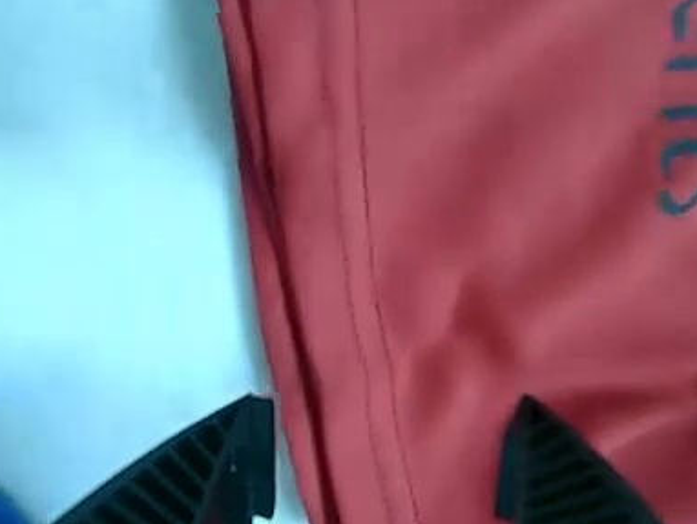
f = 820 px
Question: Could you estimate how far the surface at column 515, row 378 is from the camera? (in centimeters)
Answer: Around 18.7cm.

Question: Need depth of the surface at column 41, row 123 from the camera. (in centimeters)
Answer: Approximately 15.8cm.

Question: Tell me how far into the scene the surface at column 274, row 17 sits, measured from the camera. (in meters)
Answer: The depth is 0.144m.

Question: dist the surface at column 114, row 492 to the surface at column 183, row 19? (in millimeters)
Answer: About 89mm, straight-line.

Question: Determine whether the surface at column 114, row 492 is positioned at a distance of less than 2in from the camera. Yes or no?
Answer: No.

